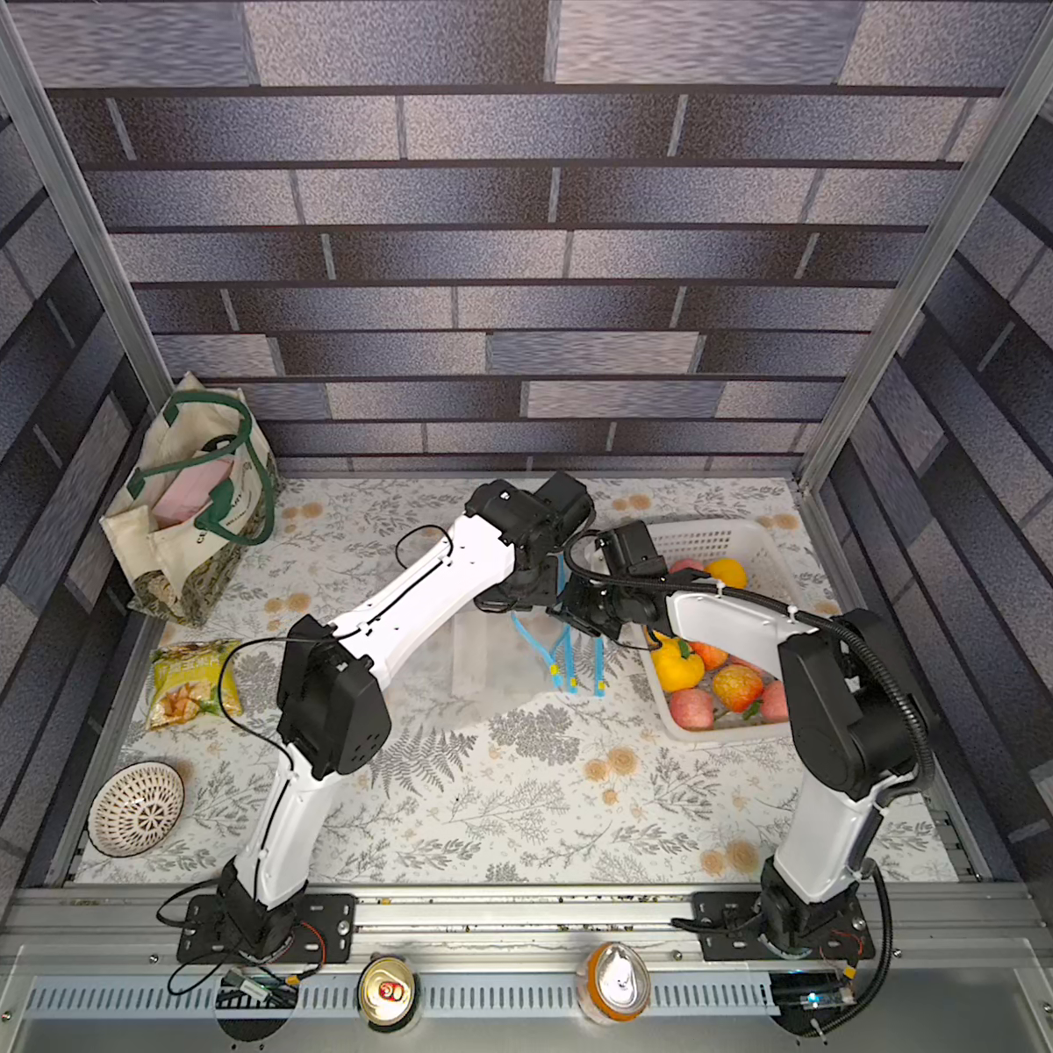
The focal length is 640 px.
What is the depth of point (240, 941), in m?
0.694
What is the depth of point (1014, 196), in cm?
80.0
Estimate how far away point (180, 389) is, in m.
1.056
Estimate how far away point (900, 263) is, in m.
0.951
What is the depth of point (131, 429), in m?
1.038
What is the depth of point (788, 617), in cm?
56.4
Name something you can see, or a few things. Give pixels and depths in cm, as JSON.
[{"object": "canvas tote bag green handles", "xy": [204, 496], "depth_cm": 92.1}, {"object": "orange clear bottle", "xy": [614, 984], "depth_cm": 62.5}, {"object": "white round strainer bowl", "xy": [136, 806], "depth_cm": 83.1}]
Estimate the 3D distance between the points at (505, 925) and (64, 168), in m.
1.102
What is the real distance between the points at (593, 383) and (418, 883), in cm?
82.8
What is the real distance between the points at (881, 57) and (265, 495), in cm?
102.8
